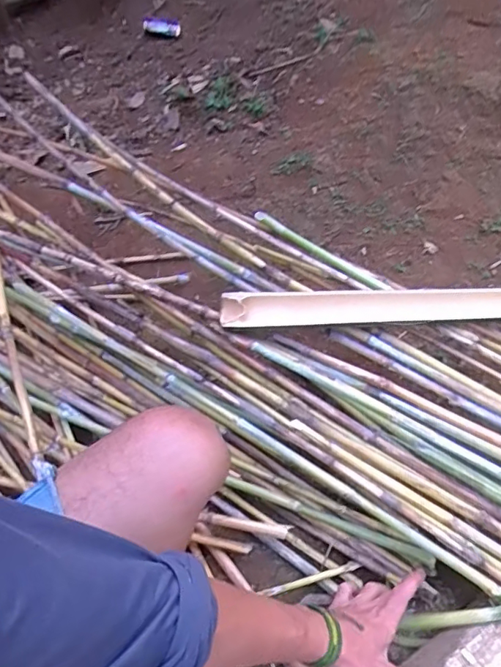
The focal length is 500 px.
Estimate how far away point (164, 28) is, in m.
1.496
